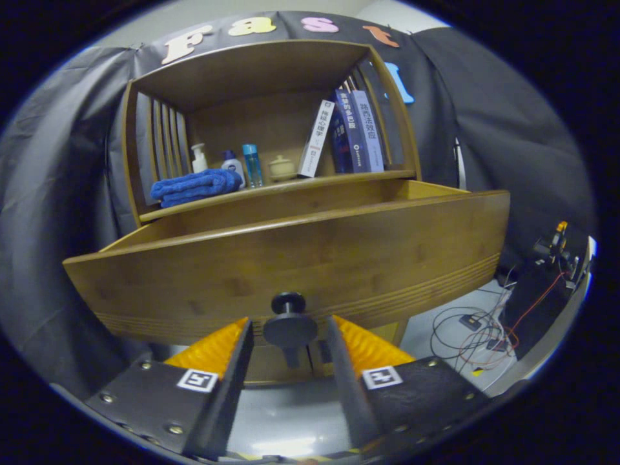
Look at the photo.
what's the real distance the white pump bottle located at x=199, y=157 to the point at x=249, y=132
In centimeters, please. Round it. 20 cm
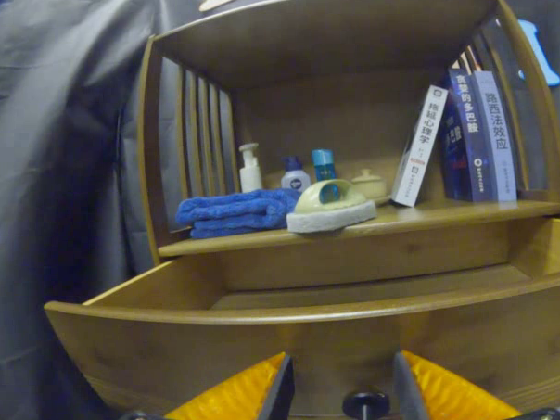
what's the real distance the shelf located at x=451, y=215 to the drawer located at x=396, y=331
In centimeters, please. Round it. 23 cm
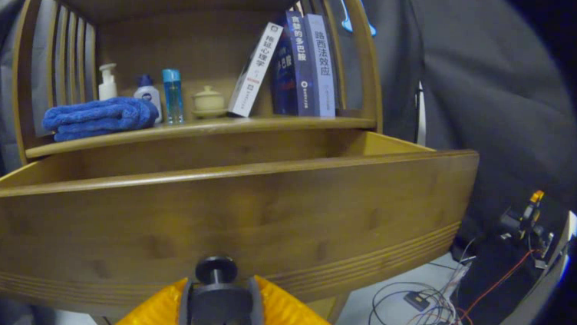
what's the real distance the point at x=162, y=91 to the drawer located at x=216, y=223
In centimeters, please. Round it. 57 cm
